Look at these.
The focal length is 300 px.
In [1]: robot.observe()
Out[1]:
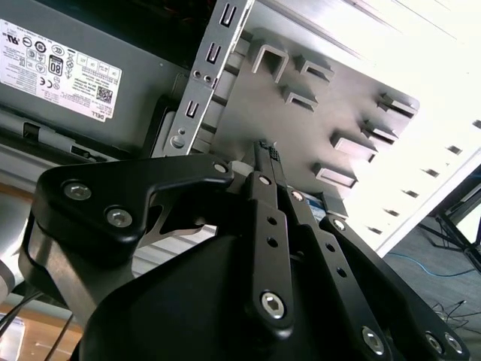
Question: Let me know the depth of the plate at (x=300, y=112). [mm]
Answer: About 362 mm from the camera.

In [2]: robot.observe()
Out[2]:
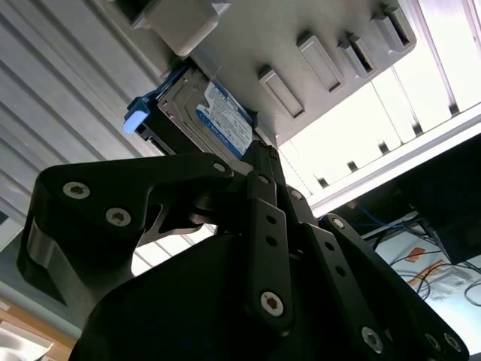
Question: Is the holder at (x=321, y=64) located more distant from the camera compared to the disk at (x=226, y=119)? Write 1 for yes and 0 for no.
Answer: 1

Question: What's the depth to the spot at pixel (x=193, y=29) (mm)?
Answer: Roughly 152 mm.

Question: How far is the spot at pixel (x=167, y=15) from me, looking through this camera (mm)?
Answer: The depth is 148 mm.

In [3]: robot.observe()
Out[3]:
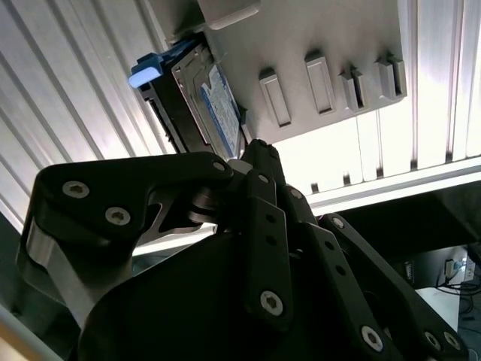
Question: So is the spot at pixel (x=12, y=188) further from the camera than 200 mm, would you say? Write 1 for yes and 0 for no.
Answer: 1

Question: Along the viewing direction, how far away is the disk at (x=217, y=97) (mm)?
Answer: 230 mm or so.

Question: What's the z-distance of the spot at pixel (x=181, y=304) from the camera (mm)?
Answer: It's 65 mm away.

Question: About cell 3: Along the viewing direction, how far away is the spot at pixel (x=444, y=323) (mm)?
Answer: Around 84 mm.

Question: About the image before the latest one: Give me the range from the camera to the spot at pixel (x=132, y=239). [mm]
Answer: Roughly 72 mm.

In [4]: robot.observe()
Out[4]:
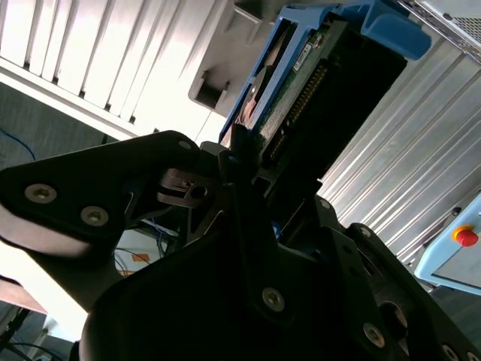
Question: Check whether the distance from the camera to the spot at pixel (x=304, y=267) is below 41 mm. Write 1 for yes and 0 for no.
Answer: 0

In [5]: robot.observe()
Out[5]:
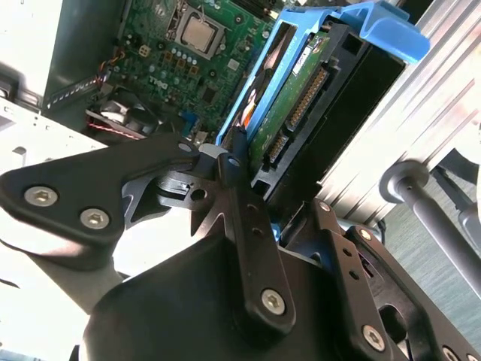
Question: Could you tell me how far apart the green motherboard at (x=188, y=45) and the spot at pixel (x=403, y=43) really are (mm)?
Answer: About 334 mm, straight-line.

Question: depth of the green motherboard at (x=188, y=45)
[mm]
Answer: Its depth is about 379 mm.

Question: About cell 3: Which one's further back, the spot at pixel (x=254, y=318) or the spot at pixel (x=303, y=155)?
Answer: The spot at pixel (x=303, y=155) lies farther out.

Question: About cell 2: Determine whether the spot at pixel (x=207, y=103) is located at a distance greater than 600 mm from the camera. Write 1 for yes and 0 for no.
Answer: 0

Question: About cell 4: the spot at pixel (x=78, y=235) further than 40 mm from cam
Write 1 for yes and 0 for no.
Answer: 1

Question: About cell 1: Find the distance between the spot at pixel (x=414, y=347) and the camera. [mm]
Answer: It's about 77 mm away.

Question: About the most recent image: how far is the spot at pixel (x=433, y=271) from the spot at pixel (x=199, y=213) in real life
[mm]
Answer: That's roughly 2131 mm.

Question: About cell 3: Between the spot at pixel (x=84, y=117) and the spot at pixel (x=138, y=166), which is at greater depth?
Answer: The spot at pixel (x=84, y=117) is further away.

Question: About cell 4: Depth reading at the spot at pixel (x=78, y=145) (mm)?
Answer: Around 1375 mm.

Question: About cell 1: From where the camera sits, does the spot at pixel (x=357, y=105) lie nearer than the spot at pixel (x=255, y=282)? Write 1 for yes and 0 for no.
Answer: 0

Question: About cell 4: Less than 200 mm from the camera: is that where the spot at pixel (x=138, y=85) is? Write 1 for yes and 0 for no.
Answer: 0

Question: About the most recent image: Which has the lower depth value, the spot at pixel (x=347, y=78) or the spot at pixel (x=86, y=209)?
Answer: Closer: the spot at pixel (x=86, y=209)

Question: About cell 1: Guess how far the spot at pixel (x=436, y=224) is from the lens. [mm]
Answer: About 1365 mm.

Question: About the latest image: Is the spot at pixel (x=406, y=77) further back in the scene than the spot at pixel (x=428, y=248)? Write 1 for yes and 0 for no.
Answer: 0

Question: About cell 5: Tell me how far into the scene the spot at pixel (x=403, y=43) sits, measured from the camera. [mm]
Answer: Looks like 94 mm.

